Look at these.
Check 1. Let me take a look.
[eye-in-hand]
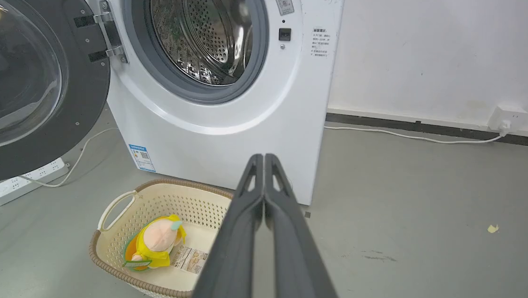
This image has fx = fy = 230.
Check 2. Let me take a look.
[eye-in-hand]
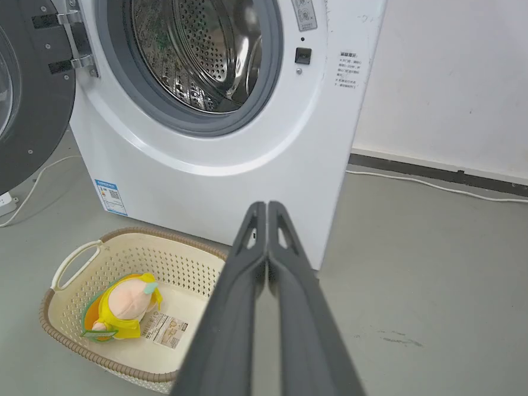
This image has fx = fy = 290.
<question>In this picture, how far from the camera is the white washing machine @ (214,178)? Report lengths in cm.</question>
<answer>Approx. 60 centimeters.</answer>
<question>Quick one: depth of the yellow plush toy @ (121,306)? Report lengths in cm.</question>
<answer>Approx. 48 centimeters.</answer>
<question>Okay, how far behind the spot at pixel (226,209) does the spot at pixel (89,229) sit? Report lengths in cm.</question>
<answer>Approx. 15 centimeters.</answer>
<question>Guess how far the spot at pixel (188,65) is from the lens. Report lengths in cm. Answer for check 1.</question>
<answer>Approx. 72 centimeters.</answer>
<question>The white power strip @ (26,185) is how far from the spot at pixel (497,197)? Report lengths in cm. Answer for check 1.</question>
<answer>Approx. 158 centimeters.</answer>
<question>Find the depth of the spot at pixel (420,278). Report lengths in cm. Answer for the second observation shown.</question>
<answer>Approx. 71 centimeters.</answer>
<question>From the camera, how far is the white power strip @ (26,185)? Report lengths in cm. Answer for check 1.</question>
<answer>Approx. 77 centimeters.</answer>
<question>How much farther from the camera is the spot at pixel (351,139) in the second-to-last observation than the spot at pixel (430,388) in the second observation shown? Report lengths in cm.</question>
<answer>47 centimeters.</answer>
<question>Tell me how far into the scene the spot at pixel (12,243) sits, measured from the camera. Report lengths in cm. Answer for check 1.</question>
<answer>Approx. 62 centimeters.</answer>
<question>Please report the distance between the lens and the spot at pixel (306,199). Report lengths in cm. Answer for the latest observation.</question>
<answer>Approx. 56 centimeters.</answer>
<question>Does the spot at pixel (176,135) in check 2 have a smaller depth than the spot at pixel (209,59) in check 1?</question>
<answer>Yes.</answer>
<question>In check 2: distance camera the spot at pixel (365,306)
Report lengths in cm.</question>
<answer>Approx. 65 centimeters.</answer>
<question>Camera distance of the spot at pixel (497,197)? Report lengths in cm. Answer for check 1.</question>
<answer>Approx. 72 centimeters.</answer>
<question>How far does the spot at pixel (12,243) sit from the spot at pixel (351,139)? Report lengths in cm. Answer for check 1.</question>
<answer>Approx. 120 centimeters.</answer>
